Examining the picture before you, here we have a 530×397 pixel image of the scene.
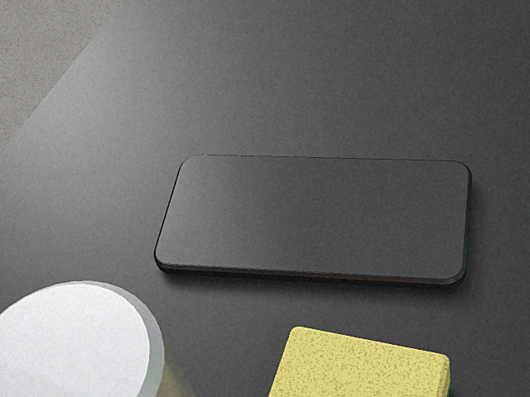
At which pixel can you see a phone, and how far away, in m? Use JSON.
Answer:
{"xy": [319, 221], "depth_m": 0.461}

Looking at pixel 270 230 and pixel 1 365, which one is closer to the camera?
pixel 1 365

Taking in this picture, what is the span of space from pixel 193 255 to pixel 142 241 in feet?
0.120

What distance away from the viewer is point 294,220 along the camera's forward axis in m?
0.464

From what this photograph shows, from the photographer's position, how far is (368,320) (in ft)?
1.412

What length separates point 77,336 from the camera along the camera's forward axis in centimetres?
32.1

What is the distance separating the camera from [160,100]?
1.795ft

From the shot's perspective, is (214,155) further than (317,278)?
Yes

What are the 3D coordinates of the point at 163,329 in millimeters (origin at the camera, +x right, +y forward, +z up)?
(-49, 447, -63)

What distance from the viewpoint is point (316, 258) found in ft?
1.467

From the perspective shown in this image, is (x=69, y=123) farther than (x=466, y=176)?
Yes

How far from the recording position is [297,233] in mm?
458

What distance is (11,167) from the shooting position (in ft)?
1.754

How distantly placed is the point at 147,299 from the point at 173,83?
15.2 centimetres

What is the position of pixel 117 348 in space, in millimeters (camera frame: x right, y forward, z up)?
(-50, 315, -51)

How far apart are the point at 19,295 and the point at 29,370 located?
0.167 meters

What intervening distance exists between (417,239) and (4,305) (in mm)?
211

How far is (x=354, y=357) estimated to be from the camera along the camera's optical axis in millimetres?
391
